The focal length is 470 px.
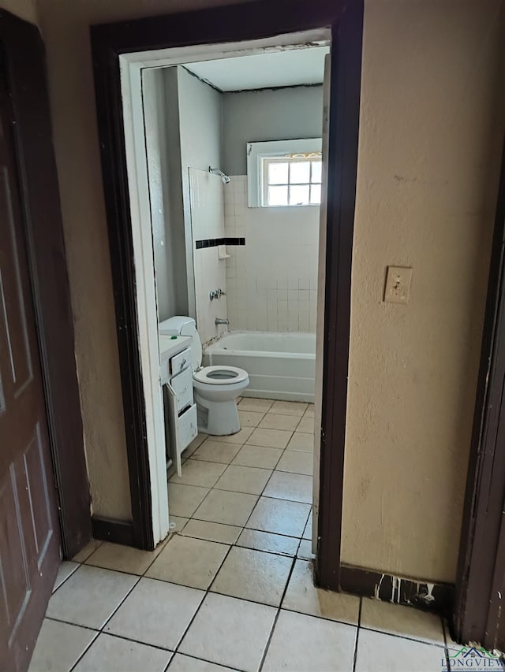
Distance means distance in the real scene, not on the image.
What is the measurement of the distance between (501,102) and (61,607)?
220 centimetres

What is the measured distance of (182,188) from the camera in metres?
3.42

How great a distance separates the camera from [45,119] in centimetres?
166

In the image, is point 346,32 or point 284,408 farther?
point 284,408

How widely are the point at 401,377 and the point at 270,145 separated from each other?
2999 millimetres

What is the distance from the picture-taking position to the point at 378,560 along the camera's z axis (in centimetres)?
175

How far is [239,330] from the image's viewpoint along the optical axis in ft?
14.4

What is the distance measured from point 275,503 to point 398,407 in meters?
1.04

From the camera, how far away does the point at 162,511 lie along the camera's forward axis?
6.79 ft

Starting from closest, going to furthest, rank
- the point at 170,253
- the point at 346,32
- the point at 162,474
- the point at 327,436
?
the point at 346,32, the point at 327,436, the point at 162,474, the point at 170,253

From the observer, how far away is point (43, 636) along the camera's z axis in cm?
160

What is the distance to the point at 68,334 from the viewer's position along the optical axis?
1858 mm

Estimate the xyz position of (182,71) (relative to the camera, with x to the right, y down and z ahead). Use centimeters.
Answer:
(-50, -188, 332)

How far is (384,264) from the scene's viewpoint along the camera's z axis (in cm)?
150

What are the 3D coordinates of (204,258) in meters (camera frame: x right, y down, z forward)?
(-0.39, -0.64, 3.82)

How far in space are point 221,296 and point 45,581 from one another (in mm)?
2833

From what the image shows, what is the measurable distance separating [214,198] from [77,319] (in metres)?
2.39

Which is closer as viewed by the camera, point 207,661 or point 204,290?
point 207,661

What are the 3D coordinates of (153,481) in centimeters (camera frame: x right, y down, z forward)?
(-42, 62, 200)

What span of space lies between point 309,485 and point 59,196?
184 cm

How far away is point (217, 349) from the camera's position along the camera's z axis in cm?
393

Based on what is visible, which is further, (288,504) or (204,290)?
(204,290)

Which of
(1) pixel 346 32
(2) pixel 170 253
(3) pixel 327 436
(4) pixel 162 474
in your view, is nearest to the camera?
(1) pixel 346 32
